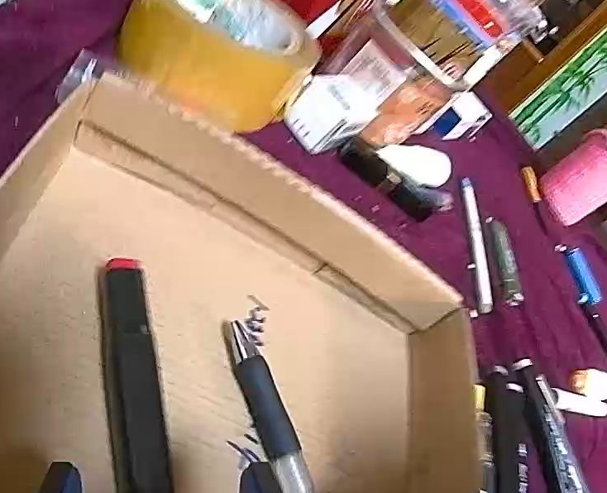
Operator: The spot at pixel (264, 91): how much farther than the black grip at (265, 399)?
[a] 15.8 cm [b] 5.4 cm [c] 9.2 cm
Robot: c
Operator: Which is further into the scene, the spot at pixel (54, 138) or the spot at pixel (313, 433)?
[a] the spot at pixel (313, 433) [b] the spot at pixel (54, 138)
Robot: a
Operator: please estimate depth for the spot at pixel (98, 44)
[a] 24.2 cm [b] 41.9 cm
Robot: a
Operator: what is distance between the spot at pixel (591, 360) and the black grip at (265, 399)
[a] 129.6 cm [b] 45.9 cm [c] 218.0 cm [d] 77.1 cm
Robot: b
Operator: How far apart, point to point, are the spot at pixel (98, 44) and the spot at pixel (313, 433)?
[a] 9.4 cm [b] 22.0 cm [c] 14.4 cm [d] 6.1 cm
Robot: b
